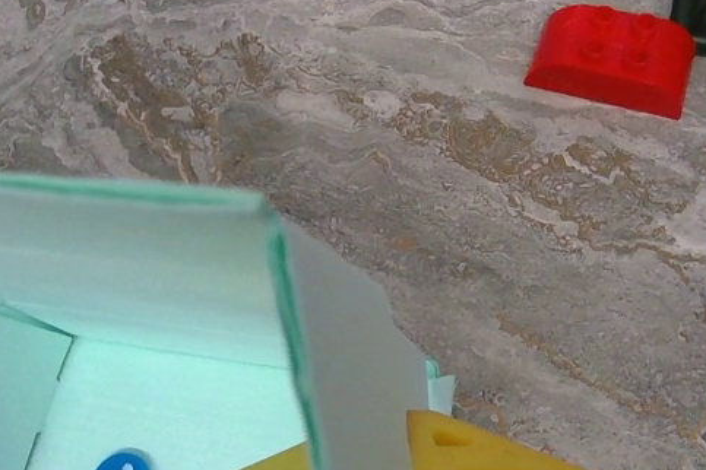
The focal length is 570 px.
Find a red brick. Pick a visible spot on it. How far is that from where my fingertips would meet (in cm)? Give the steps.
Where the fingertips would meet: pixel (401, 442), depth ≈ 9.3 cm
Red brick: pixel (613, 60), depth ≈ 21.9 cm
Ahead = object depth − fingertip depth = 21.9 − 9.3 = 12.6 cm
Right of the fingertips ≈ 8.3 cm
Down from the fingertips ≈ -10.0 cm
Distance = √(ahead² + right² + down²) = √(12.6² + 8.3² + (-10.0)²) = 18.1 cm
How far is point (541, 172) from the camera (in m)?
0.226
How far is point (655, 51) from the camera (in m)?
0.218
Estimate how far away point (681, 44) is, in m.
0.222
